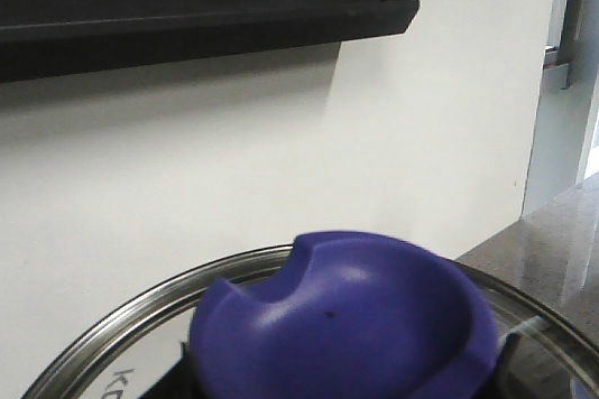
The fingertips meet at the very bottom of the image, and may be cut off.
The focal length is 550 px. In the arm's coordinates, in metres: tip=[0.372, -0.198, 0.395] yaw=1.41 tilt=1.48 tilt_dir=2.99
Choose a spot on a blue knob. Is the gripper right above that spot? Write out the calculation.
Blue knob: at (348, 355)
Spot straight below the gripper: (340, 386)
Error right in the image ≈ 0.002 m
Error up in the image ≈ 0.007 m
Image right, in the arm's axes = (cos(yaw), sin(yaw)) = (cos(1.41), sin(1.41)) = (0.160, 0.987)
Image up, in the arm's axes = (-sin(yaw), cos(yaw)) = (-0.987, 0.160)
Move = error right * image right + error up * image up = 0.002 * (0.160, 0.987) + 0.007 * (-0.987, 0.160) = (-0.007, 0.003) m
New position = tip + move = (0.372, -0.198) + (-0.007, 0.003) = (0.365, -0.195) m
Distance to move = sqrt((-0.007)^2 + 0.003^2) = 0.008 m
Lined up (within 0.02 m)? 0.008 < 0.02, so yes
